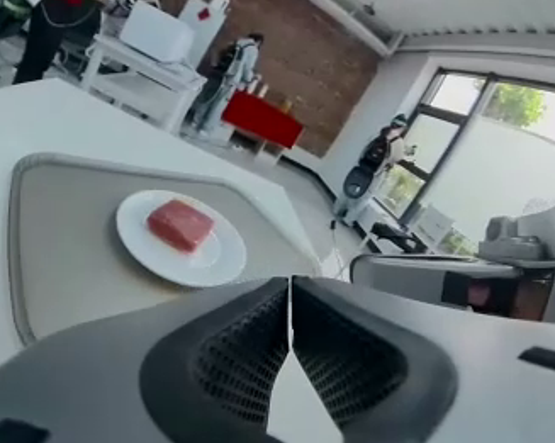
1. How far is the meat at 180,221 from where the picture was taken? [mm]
The range from the camera to the meat at 180,221 is 275 millimetres.
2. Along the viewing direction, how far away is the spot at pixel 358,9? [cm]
The camera sees the spot at pixel 358,9 at a depth of 289.7 centimetres.
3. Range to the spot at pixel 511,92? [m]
The z-distance from the camera to the spot at pixel 511,92 is 1.932 metres.
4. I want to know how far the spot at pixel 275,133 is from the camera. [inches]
Relative to the camera, the spot at pixel 275,133 sits at a depth of 135.5 inches.
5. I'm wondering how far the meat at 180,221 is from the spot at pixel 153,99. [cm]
A string stretched from the spot at pixel 153,99 to the meat at 180,221 would measure 136.9 centimetres.
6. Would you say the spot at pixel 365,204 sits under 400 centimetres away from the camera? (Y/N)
Y.
